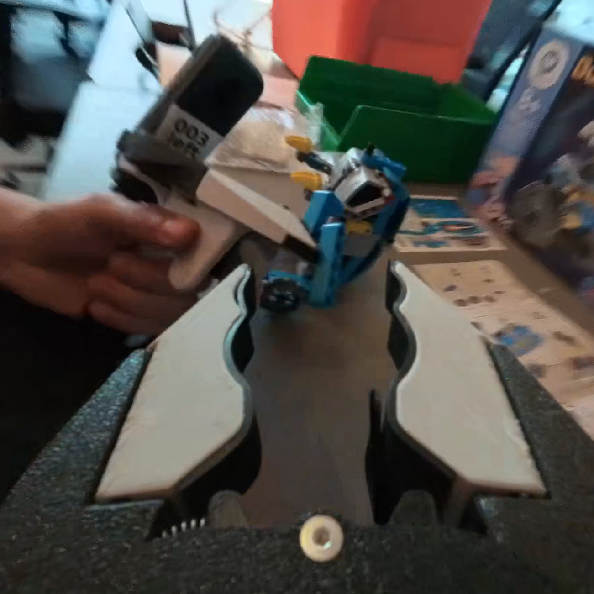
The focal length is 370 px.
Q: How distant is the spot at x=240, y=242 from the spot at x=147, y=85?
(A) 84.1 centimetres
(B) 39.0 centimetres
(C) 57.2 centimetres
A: (C) 57.2 centimetres
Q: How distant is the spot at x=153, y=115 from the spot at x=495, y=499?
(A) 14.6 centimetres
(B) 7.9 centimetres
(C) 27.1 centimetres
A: (C) 27.1 centimetres
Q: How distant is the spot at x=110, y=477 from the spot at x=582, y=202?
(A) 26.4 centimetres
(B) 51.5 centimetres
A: (B) 51.5 centimetres
